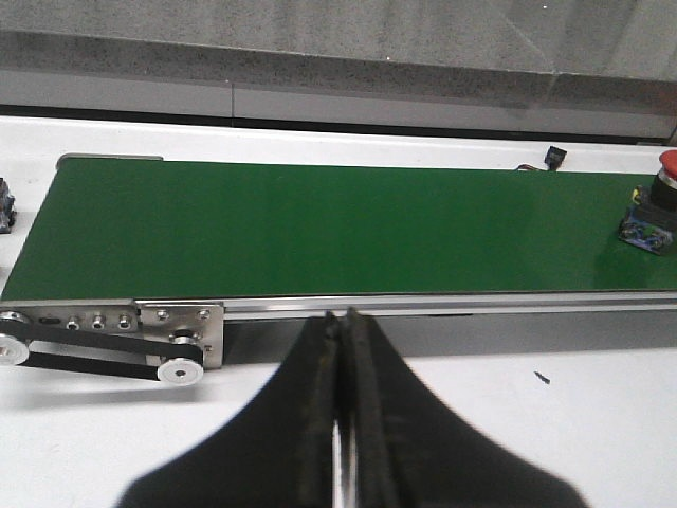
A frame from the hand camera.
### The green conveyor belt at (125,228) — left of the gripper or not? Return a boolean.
True

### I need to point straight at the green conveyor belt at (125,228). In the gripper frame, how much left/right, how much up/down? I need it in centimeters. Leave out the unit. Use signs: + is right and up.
[-14.6, -5.4]

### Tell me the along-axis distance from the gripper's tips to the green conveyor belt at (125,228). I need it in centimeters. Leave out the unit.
24.9

